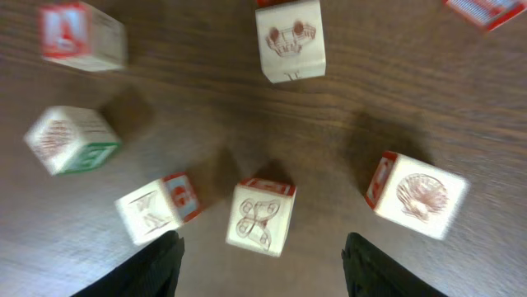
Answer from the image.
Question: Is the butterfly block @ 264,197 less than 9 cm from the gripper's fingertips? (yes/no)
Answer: yes

